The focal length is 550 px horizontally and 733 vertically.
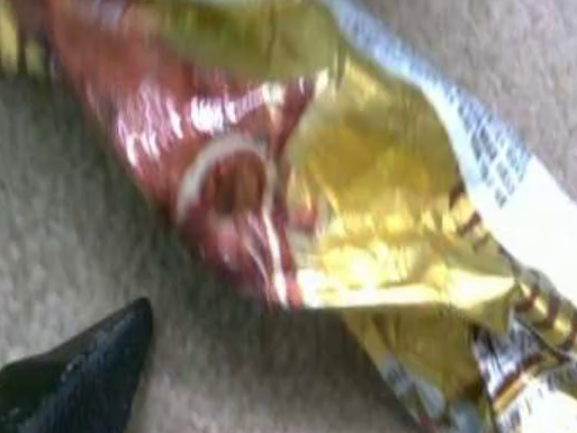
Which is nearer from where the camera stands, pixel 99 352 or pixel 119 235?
pixel 99 352

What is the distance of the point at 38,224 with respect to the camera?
13.6 cm

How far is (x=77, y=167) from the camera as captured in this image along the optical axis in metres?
0.143

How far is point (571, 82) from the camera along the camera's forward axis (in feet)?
0.645

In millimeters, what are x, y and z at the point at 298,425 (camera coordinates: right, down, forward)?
(3, 38, 131)

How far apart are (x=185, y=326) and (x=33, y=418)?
0.055 metres

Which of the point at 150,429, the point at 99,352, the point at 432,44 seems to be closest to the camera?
the point at 99,352

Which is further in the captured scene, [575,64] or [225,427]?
[575,64]

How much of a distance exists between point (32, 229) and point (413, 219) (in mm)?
89

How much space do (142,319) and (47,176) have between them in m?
0.040

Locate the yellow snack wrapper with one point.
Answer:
(328,223)

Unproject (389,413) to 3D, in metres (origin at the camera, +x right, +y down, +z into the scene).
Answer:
(0.026, 0.038, 0.137)

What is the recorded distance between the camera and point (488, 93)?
185mm

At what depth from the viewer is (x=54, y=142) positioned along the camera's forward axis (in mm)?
144

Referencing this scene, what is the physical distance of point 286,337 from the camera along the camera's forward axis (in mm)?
138

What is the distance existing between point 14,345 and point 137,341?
3.0cm

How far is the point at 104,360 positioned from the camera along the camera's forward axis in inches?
3.97

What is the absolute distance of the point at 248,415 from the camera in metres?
0.130
